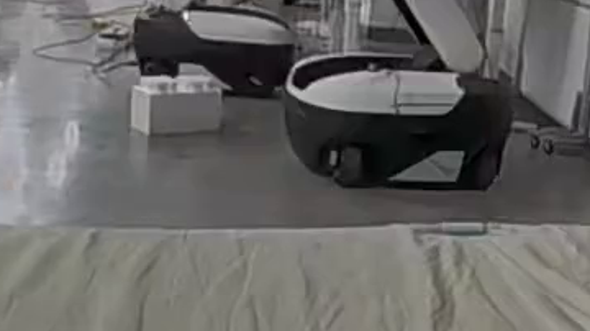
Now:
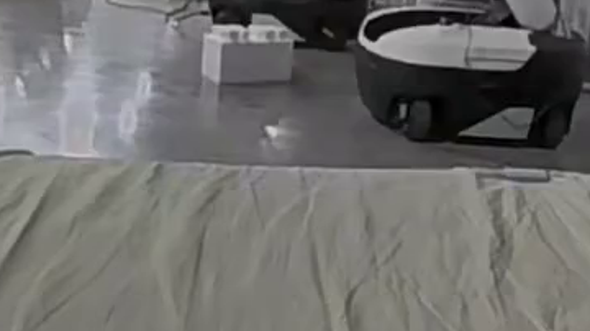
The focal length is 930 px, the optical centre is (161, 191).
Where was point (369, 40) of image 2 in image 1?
[298, 88]
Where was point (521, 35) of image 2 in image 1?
[449, 78]
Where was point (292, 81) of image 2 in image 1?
[221, 129]
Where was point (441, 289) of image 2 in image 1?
out of view
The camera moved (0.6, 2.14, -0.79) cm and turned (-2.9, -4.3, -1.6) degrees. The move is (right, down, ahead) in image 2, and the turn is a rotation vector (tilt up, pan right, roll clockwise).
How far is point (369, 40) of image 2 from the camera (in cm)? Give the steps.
Same point in image 1: (298, 88)
Lens distortion: small
Without the rotation = (298, 88) rotated by (2.9, 4.3, 1.6) degrees = (375, 43)
Disparity in x = 375 - 369 = 6 px, too small to triangulate
Depth ≈ 297.4 cm
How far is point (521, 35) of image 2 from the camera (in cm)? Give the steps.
Same point in image 1: (449, 78)
Lens distortion: too large to triangulate
Depth ≈ 273.4 cm
